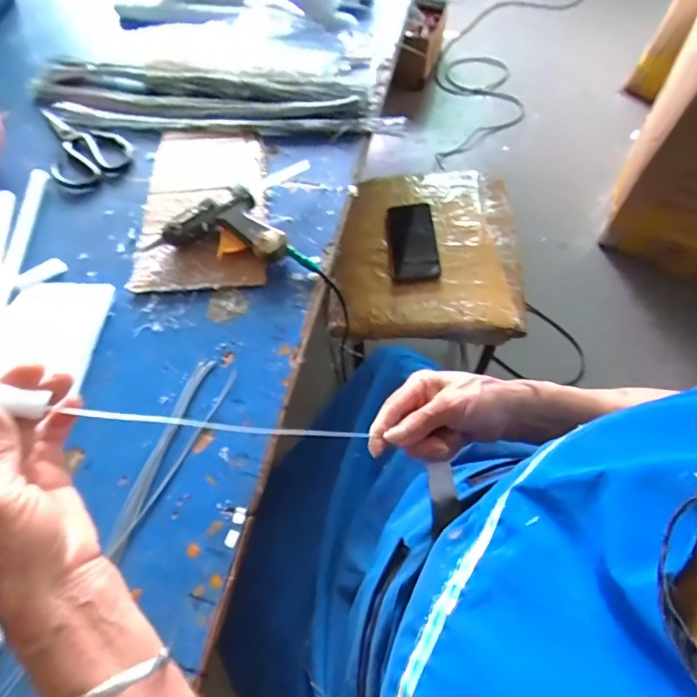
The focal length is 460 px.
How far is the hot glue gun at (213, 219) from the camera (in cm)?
52.4
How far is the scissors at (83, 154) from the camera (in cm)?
62.2
